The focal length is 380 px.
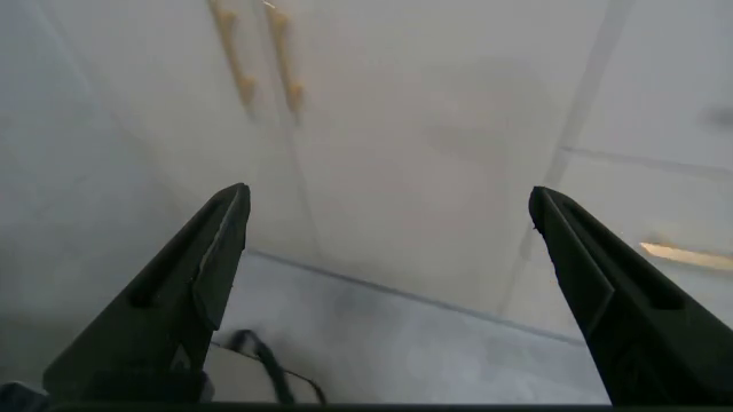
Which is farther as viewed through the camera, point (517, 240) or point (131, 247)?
point (131, 247)

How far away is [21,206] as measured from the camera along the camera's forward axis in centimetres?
60.1

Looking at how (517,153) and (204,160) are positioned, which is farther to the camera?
(204,160)

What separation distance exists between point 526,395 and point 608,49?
1.973 ft

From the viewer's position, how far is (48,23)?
543mm

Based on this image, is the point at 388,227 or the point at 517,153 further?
the point at 388,227

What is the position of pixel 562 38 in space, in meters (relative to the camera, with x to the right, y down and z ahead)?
(0.174, -0.145, 0.329)

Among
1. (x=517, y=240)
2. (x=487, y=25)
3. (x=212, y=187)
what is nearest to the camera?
(x=487, y=25)

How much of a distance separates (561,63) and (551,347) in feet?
1.878

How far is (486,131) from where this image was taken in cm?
42.0

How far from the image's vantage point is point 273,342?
0.807m

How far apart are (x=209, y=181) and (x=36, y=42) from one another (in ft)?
1.029

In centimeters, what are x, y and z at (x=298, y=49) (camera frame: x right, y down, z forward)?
(-7.5, -17.5, 42.8)

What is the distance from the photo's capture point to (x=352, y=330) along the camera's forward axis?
785 millimetres

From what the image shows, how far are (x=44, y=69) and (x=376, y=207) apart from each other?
21.93 inches

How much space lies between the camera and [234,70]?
1.524ft

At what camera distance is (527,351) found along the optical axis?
28.01 inches

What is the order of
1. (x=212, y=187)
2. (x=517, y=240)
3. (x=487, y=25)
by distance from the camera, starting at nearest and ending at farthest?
(x=487, y=25)
(x=517, y=240)
(x=212, y=187)

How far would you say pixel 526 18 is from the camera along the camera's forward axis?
32.9 cm

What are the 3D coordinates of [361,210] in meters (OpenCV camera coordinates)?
(-0.005, 0.010, 0.592)

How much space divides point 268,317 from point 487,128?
643 mm

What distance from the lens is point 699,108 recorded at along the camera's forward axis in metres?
0.332

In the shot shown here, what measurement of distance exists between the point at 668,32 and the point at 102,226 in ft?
2.913
